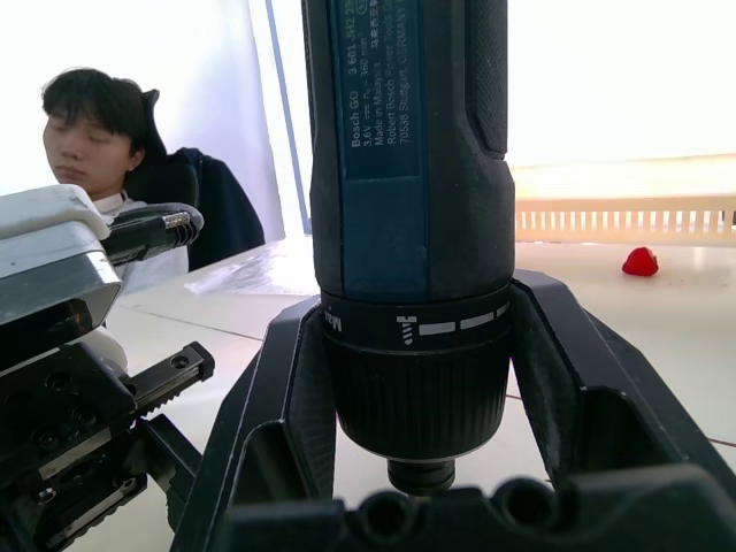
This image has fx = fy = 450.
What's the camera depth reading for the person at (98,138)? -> I'd say 0.882 meters.
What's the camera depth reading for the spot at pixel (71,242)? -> I'd say 0.089 meters.
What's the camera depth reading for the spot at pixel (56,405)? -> I'd say 0.114 meters.
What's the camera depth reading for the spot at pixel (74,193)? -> I'd say 0.093 meters.
